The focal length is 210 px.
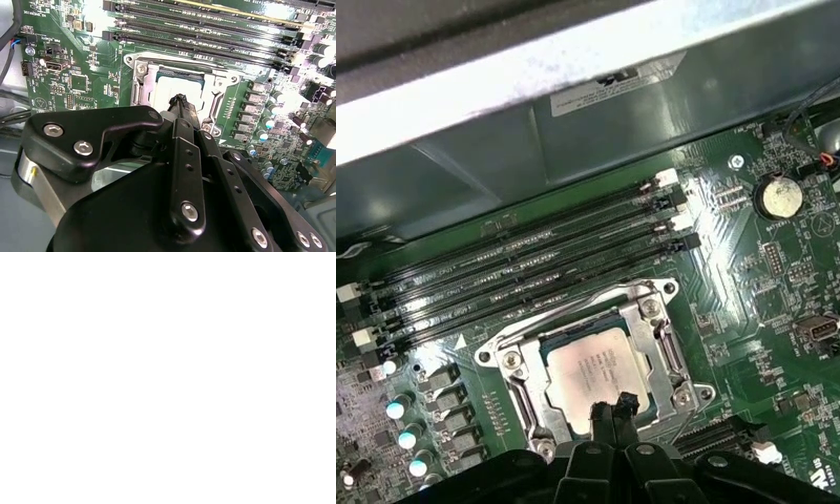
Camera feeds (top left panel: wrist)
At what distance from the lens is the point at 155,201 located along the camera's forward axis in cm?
7.2

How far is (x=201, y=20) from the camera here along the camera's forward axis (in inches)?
6.44

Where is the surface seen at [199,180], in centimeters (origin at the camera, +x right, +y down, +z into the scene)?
(1.2, 2.2, 8.0)

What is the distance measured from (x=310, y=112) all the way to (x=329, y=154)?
0.048 metres

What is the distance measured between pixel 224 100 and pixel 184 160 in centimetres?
12.6

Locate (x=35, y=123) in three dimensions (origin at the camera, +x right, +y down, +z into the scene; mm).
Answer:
(-47, 0, 73)

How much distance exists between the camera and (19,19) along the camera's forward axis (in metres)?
0.160

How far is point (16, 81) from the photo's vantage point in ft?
0.701

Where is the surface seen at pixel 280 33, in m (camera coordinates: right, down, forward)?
(0.091, -0.073, 0.165)

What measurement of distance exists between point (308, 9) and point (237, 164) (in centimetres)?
13.6

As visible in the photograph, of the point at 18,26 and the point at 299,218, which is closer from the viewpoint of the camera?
the point at 299,218

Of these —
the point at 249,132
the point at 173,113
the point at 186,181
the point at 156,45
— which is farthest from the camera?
the point at 249,132

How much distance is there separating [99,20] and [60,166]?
0.468ft

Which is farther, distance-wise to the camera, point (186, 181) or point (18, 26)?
point (18, 26)

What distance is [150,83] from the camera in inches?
7.31

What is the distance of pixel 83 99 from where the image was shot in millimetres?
204

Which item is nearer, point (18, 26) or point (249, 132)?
point (18, 26)

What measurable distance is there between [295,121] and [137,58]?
0.161 m

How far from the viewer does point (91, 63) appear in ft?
0.613

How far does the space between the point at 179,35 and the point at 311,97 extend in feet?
0.426

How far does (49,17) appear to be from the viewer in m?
0.170

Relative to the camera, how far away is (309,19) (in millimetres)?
162

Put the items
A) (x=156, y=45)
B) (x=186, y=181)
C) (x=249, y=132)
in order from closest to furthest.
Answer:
(x=186, y=181)
(x=156, y=45)
(x=249, y=132)
